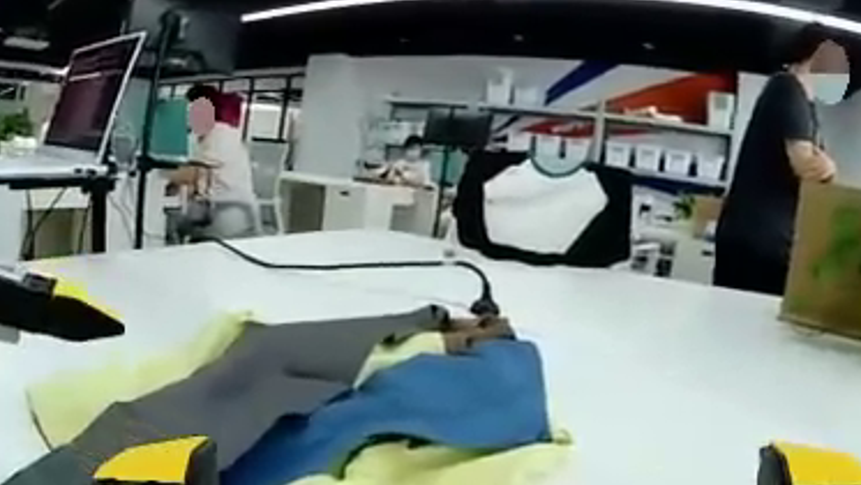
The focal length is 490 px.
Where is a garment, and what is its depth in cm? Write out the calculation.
Pixel: (518, 213)
Edges: (456, 199), (628, 222)
Size in pixels = √((628 - 456)² + (222 - 199)²) = 174 px
Actual size ≈ 44.4 cm
Depth = focal length × actual size / size in pixels = 490 × 44.4 / 174 = 125.0 cm
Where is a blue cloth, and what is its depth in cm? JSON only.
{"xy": [481, 398], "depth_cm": 31.9}
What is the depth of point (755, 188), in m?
1.397
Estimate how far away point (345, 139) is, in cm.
605.6
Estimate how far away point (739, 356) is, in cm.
51.8
